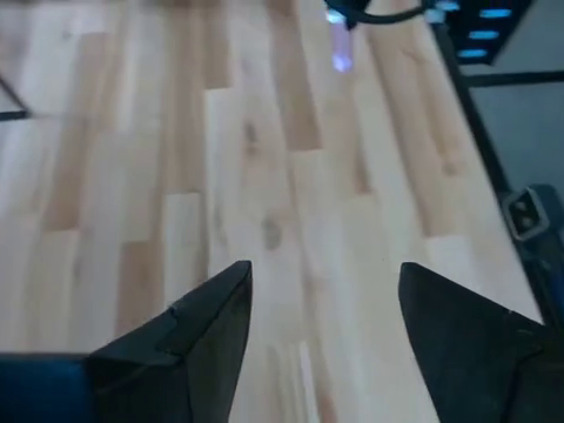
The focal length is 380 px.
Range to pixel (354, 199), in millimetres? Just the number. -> 412
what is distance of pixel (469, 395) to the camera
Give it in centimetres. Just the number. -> 7.3
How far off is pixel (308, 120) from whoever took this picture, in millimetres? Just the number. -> 458
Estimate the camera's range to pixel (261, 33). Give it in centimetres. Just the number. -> 52.2
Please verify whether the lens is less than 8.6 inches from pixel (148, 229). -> no
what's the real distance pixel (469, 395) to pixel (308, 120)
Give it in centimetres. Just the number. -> 41.2
